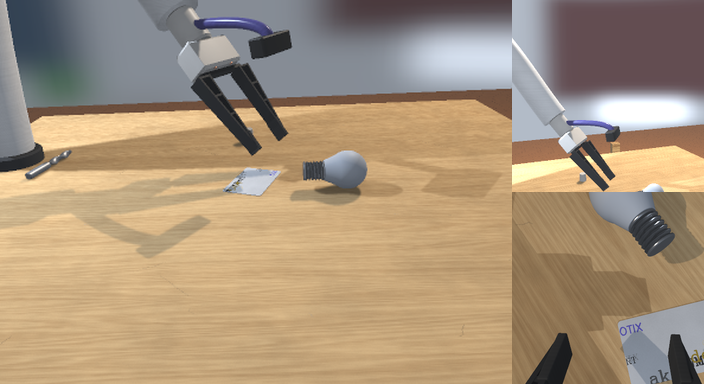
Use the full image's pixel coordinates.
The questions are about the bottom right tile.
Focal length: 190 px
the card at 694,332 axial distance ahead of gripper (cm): 3
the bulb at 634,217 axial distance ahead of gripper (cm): 6
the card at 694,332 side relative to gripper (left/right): right
